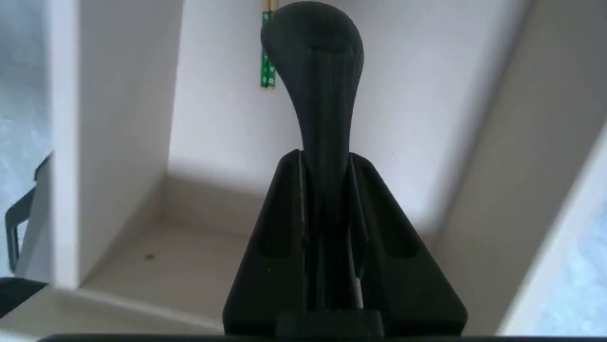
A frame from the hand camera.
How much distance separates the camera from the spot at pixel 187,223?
37.5 centimeters

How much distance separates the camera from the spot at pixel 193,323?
24.4 centimeters

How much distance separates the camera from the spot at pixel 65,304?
24.4 centimeters

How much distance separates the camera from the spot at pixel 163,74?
30.2 centimeters

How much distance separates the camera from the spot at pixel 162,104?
31.4 centimeters

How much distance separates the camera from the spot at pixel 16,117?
70.6 centimeters

